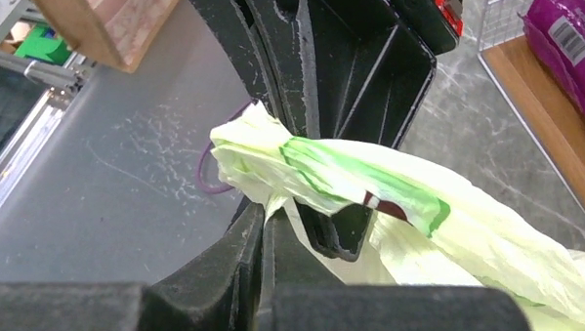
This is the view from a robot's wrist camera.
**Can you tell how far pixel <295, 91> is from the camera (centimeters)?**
12.9

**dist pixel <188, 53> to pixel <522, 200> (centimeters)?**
51.1

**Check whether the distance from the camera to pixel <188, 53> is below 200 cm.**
Yes

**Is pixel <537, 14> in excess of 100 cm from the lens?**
No

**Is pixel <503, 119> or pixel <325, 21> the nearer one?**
pixel <325, 21>

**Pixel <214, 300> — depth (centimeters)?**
6.0

